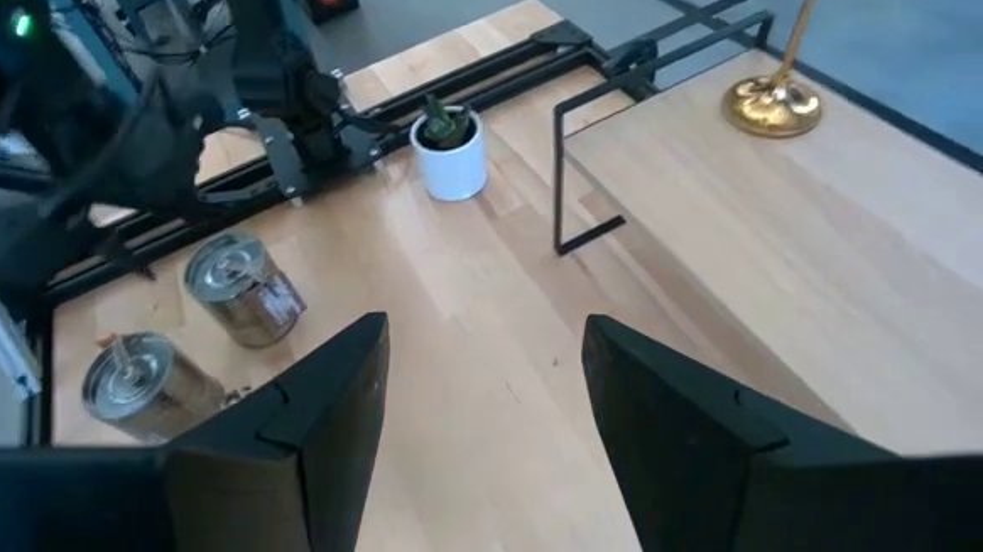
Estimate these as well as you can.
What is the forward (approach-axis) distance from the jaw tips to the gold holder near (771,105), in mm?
About 317 mm along the axis.
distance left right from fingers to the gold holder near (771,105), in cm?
Best guess: 23.3 cm to the right.
